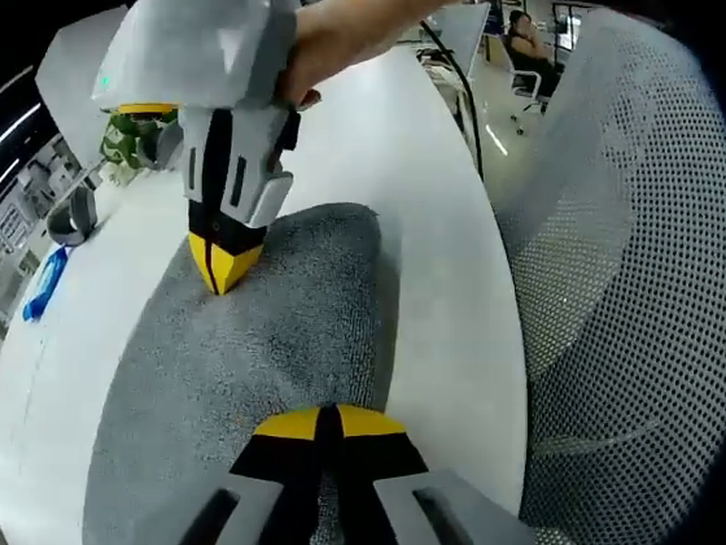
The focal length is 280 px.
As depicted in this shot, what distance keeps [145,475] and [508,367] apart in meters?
0.220

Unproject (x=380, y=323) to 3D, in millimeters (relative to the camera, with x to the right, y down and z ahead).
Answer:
(10, 28, 149)

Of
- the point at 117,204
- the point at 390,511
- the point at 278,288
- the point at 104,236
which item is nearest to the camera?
the point at 390,511

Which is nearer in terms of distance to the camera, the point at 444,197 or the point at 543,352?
the point at 543,352

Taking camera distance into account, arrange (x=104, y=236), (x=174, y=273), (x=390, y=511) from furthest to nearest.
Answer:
(x=104, y=236) > (x=174, y=273) > (x=390, y=511)

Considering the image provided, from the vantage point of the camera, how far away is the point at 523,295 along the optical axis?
6.07 inches

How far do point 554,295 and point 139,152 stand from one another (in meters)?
0.701

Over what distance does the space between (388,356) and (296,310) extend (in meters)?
0.057

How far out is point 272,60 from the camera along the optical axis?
0.081 m

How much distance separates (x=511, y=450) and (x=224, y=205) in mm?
195

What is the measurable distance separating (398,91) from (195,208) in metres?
0.447

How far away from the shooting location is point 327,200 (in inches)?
9.03

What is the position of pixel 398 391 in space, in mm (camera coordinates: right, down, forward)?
(18, 58, 125)

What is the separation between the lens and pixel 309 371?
0.423 feet

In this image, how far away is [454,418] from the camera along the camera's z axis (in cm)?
11.2

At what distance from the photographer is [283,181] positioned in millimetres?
128

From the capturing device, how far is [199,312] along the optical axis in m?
0.161

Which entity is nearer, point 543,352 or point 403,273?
point 543,352

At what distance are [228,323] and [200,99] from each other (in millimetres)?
127

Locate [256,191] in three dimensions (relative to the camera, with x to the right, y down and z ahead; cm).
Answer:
(-5.2, -4.0, 12.3)

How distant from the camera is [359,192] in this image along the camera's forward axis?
0.229 m

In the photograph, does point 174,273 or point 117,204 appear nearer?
point 174,273

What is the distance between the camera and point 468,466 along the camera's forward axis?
0.096m
